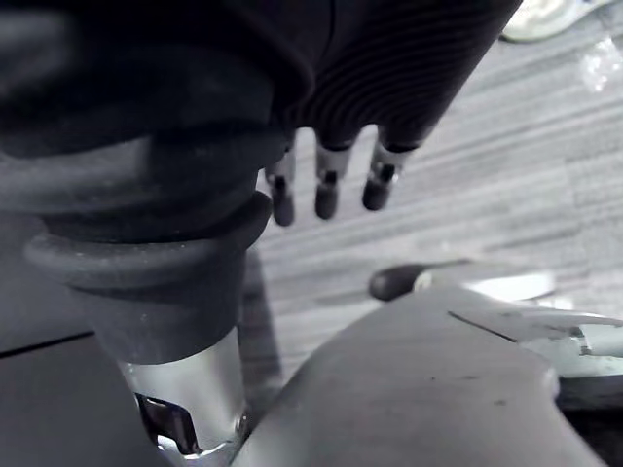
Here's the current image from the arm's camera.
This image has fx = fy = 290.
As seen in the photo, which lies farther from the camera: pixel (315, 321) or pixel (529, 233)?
pixel (315, 321)
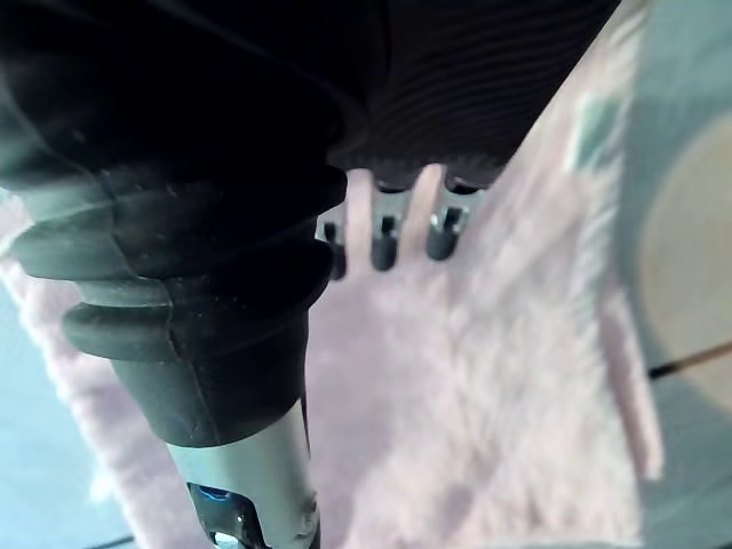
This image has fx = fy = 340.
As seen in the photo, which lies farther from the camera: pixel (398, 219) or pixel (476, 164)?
pixel (398, 219)
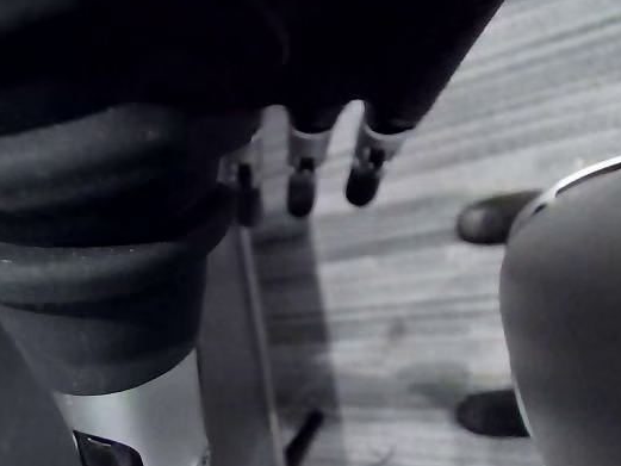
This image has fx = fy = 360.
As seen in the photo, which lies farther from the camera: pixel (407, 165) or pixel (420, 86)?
pixel (407, 165)
